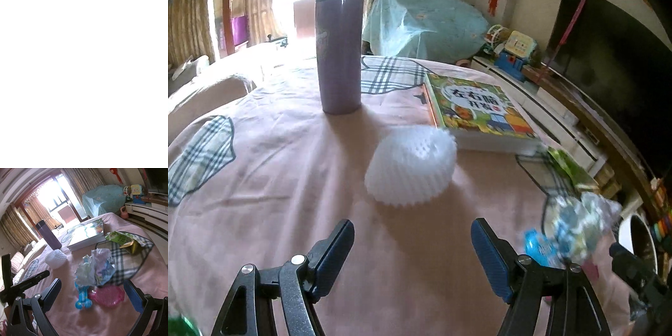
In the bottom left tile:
From the look of it, the spot at [123, 309] is 10.1 cm from the camera.
The camera sees the blue wrapper at [82, 297] at a depth of 14.9 cm.
The depth of the spot at [137, 249] is 16.7 cm.
Of the green snack bag at [122, 240] and the spot at [57, 216], the one with the larger depth is the spot at [57, 216].
